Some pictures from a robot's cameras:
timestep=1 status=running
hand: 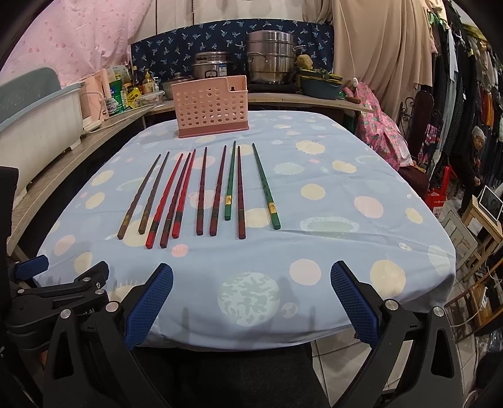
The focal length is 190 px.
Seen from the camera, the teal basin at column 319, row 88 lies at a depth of 78 cm.
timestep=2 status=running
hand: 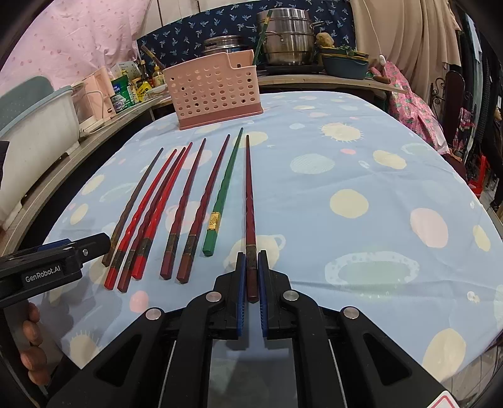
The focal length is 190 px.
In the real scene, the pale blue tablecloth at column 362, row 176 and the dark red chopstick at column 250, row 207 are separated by 12 cm, point to point.
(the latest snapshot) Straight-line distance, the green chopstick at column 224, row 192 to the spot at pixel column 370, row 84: 79 cm.
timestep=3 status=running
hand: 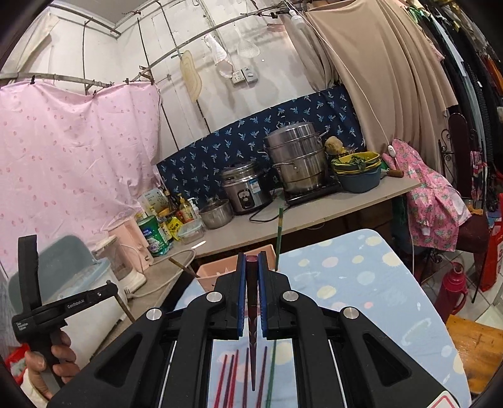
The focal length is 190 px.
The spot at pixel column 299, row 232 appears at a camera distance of 82 cm.
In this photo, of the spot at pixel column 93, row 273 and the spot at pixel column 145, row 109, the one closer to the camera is the spot at pixel column 93, row 273.
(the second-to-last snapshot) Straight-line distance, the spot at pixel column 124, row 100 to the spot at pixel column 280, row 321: 105 cm.
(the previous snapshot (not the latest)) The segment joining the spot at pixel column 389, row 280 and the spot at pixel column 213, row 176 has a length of 19 cm.
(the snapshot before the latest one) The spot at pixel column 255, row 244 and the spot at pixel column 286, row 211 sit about 4 cm from each other.
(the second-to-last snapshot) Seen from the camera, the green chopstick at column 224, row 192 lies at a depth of 19 cm.
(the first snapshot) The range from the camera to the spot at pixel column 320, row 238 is 20 cm.
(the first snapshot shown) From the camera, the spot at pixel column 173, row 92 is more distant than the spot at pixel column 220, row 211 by 14 cm.
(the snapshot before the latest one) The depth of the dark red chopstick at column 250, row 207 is 16 cm.
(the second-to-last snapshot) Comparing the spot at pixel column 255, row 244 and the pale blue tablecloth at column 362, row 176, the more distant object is the pale blue tablecloth at column 362, row 176.
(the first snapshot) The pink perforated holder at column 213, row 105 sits 41 cm from the camera.
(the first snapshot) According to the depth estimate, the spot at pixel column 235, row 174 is 30 cm from the camera.
